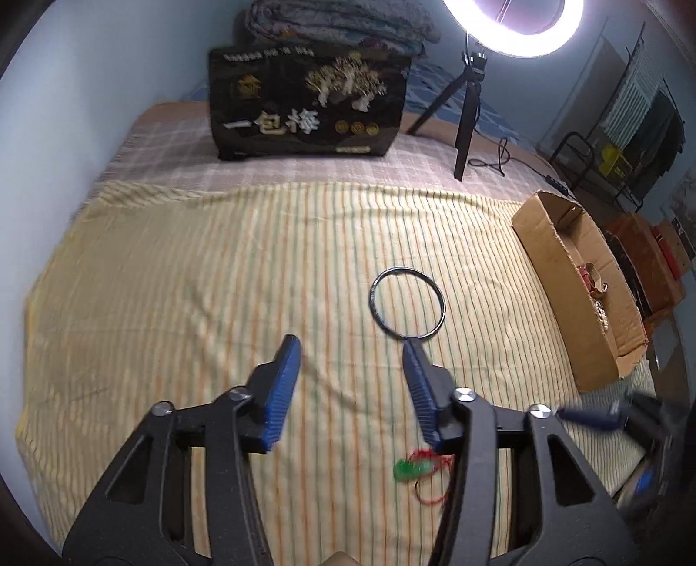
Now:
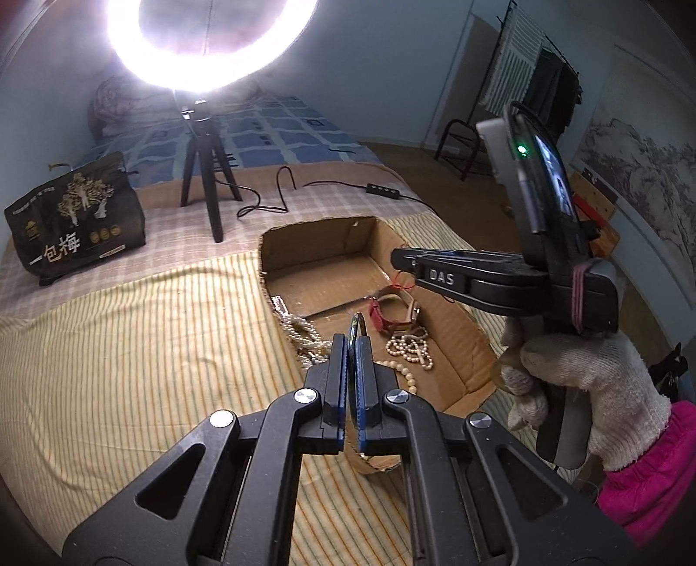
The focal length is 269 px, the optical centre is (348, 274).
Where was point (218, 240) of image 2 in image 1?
[459, 178]
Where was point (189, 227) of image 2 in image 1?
[429, 157]
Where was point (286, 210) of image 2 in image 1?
[503, 174]
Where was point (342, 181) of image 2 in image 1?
[528, 165]
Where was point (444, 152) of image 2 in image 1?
[557, 159]
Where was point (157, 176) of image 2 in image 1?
hidden
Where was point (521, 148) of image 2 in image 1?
moved
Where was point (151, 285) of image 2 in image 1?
[418, 198]
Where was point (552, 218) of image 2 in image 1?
moved
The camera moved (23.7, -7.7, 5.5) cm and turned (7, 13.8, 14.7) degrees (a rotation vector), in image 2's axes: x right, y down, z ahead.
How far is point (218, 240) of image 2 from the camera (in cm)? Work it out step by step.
Match in image 1: (459, 178)
Lens distortion: too large to triangulate
Depth by eye ≈ 35.8 cm
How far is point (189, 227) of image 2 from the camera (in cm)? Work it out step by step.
Match in image 1: (429, 157)
Lens distortion: too large to triangulate
Depth by eye ≈ 36.2 cm
